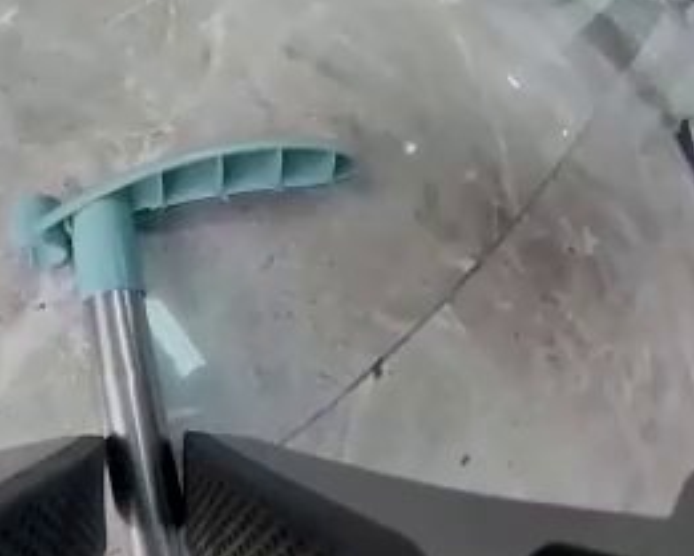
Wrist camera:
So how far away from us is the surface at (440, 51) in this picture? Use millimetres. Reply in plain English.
Roughly 297 mm.
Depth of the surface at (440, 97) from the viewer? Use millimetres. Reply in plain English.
Its depth is about 277 mm.
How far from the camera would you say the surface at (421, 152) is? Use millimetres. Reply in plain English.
Estimated at 253 mm.
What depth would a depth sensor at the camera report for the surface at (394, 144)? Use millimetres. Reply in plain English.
Maybe 245 mm.
